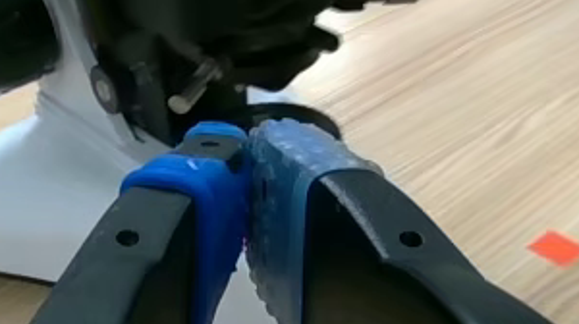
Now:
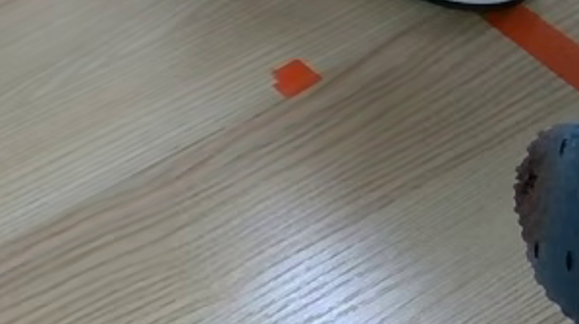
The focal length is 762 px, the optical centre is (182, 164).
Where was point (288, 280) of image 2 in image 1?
out of view
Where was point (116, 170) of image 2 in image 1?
out of view
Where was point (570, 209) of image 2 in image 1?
on the gripper
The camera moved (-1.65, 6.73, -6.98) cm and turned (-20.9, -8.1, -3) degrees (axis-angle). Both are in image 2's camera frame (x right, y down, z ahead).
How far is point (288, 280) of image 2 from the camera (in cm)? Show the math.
Match in image 1: out of view, so can't triangulate
Estimated depth ≈ 29.6 cm
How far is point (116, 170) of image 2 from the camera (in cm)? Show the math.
Match in image 1: out of view, so can't triangulate
Estimated depth ≈ 34.8 cm
